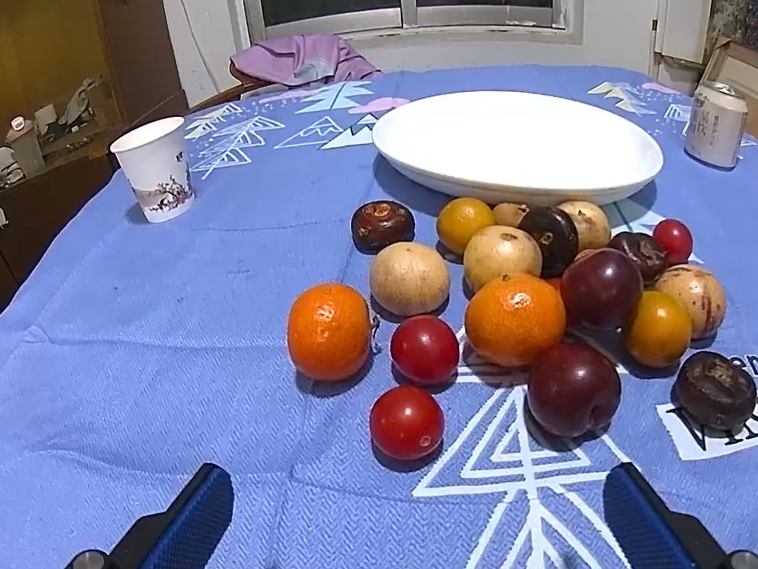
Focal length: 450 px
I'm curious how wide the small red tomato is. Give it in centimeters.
3.0
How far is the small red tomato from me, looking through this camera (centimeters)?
17.4
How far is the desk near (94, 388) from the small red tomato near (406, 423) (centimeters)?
19.6
